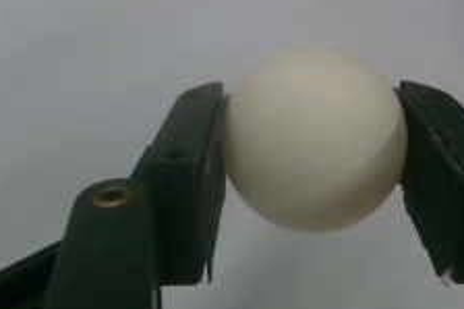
Measure the width of the white ball from the image.
~0.035 meters
What's the camera's distance to the white ball?
~0.071 meters
